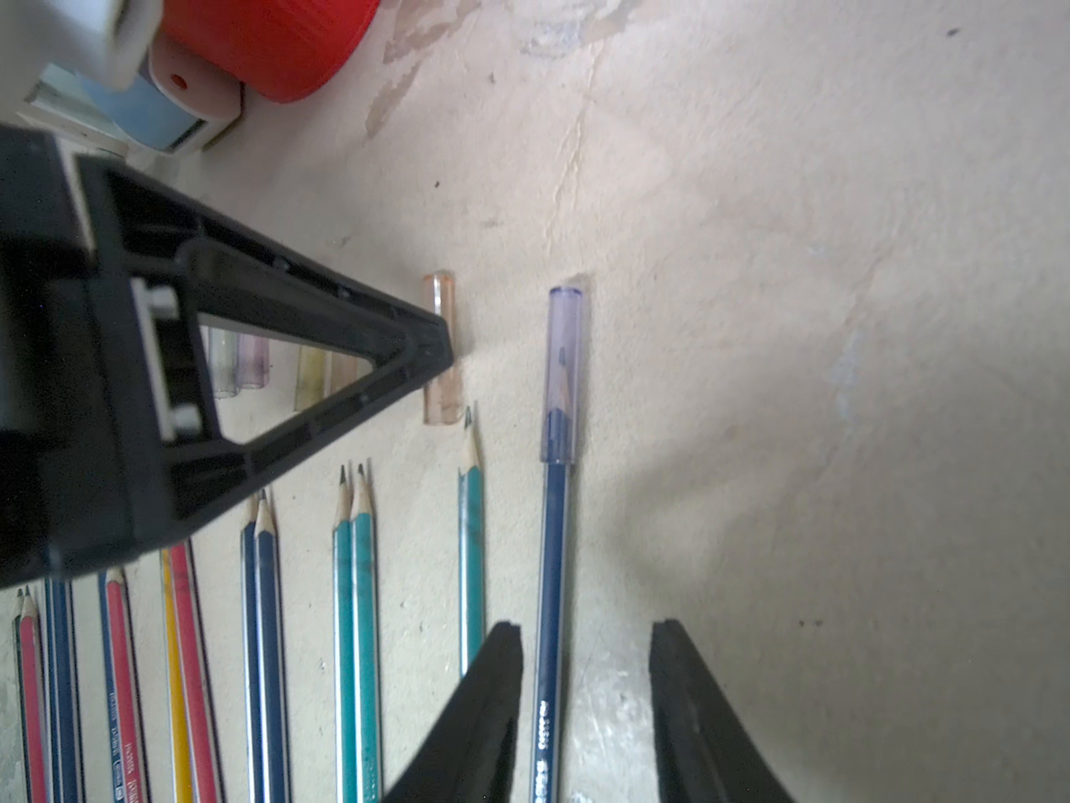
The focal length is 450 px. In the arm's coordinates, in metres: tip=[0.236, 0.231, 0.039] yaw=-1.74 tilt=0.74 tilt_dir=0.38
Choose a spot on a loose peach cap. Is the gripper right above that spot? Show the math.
Loose peach cap: at (441, 399)
Spot straight below the gripper: (634, 617)
Offset right in the image ~ -0.067 m
Offset up in the image ~ 0.059 m
Image right, in the arm's axes = (cos(yaw), sin(yaw)) = (cos(-1.74), sin(-1.74)) = (-0.168, -0.986)
Image up, in the arm's axes = (-sin(yaw), cos(yaw)) = (0.986, -0.168)
Move = offset right * image right + offset up * image up = -0.067 * (-0.168, -0.986) + 0.059 * (0.986, -0.168) = (0.069, 0.056) m
Goal = tip + move = (0.236, 0.231) + (0.069, 0.056) = (0.305, 0.287) m
Distance to move = sqrt(0.069**2 + 0.056**2) = 0.089 m
Lined up (within 0.02 m)? 0.089 >= 0.02, so no
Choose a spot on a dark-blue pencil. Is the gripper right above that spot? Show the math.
Dark-blue pencil: at (555, 557)
Spot straight below the gripper: (634, 617)
Offset right in the image ~ -0.023 m
Offset up in the image ~ 0.013 m
Image right, in the arm's axes = (cos(yaw), sin(yaw)) = (cos(-1.74), sin(-1.74)) = (-0.168, -0.986)
Image up, in the arm's axes = (-sin(yaw), cos(yaw)) = (0.986, -0.168)
Move = offset right * image right + offset up * image up = -0.023 * (-0.168, -0.986) + 0.013 * (0.986, -0.168) = (0.017, 0.020) m
Goal = tip + move = (0.236, 0.231) + (0.017, 0.020) = (0.253, 0.251) m
Distance to move = sqrt(0.017**2 + 0.020**2) = 0.026 m
Lined up (within 0.02 m)? 0.026 >= 0.02, so no
